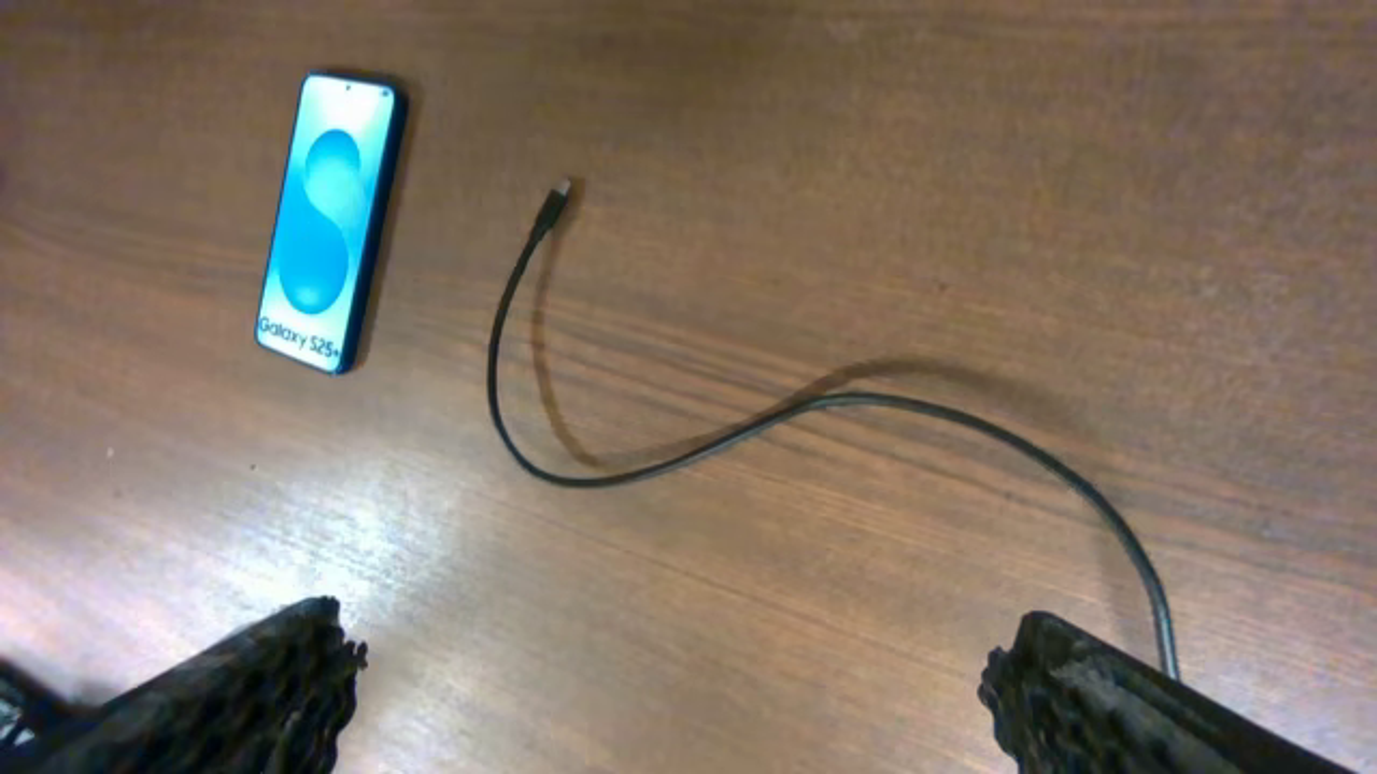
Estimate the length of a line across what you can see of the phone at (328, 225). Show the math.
True size ≈ 15.9 cm
Opposite edges: (301, 360), (358, 78)
Size in the image = √((358 − 301)² + (360 − 78)²) = 288 px
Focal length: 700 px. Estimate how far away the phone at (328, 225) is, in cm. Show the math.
Distance = focal length × true size ÷ size in the image = 700 × 15.9 ÷ 288 = 38.6 cm
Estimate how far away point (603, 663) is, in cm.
32.9
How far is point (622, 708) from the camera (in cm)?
32.5
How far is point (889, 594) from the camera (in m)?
0.280
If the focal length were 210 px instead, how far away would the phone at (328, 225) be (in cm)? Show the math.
Distance = focal length × true size ÷ size in the image = 210 × 15.9 ÷ 288 = 11.6 cm
